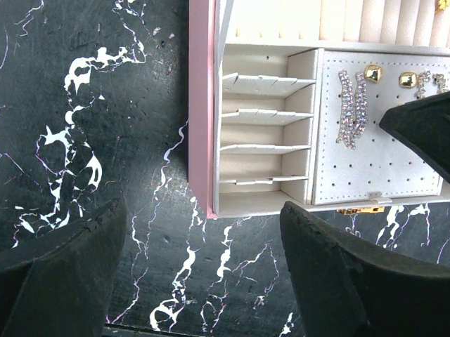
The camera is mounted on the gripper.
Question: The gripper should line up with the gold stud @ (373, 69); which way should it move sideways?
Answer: Right.

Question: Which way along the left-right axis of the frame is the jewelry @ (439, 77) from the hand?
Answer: Right.

